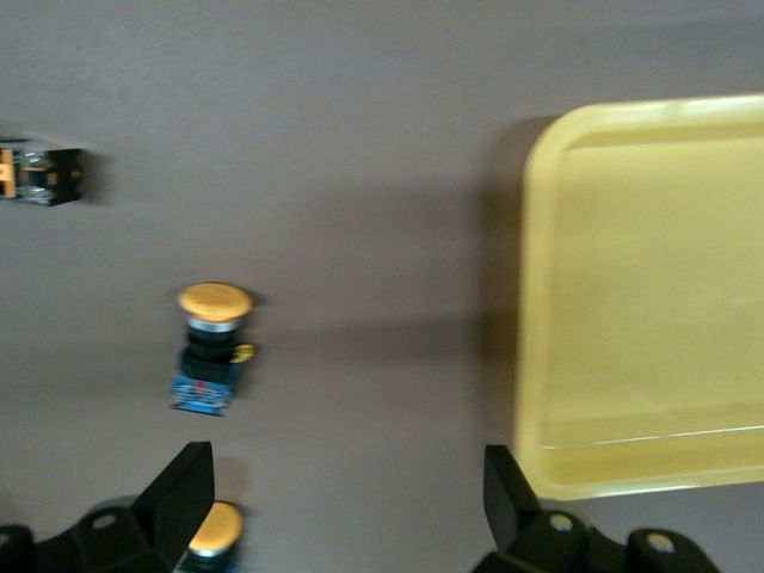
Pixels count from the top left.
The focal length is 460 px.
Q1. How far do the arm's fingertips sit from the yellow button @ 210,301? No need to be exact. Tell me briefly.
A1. About 146 millimetres.

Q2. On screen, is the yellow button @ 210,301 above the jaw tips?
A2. Yes.

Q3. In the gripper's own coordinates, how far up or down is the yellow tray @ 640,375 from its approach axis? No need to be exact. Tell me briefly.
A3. You'd move 22 millimetres down.

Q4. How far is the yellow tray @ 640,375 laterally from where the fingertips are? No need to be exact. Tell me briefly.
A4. Approximately 197 millimetres to the right.

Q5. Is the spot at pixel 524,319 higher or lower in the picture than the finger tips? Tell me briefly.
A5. In the picture, the spot at pixel 524,319 appears higher than the finger tips.

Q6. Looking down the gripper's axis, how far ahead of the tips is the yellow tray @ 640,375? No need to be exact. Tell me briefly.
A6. 164 millimetres or so.

